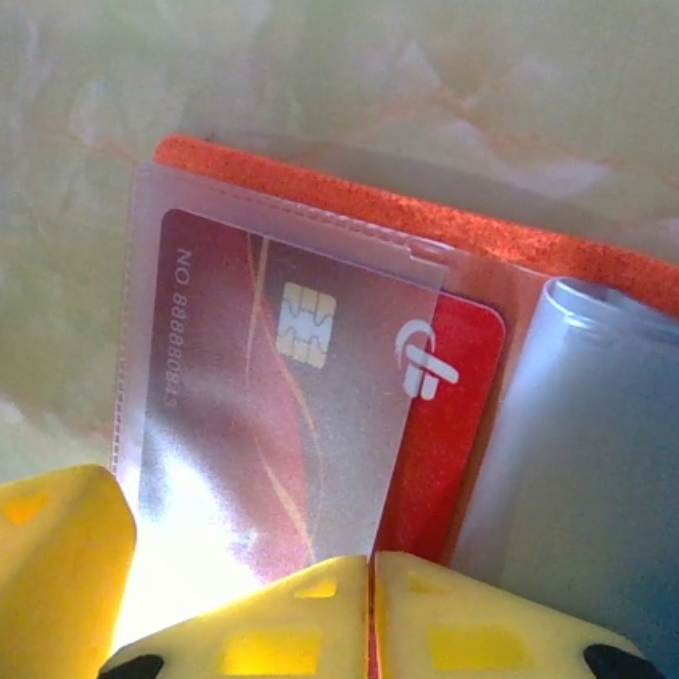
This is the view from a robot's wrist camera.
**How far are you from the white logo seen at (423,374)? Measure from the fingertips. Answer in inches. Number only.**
1.3

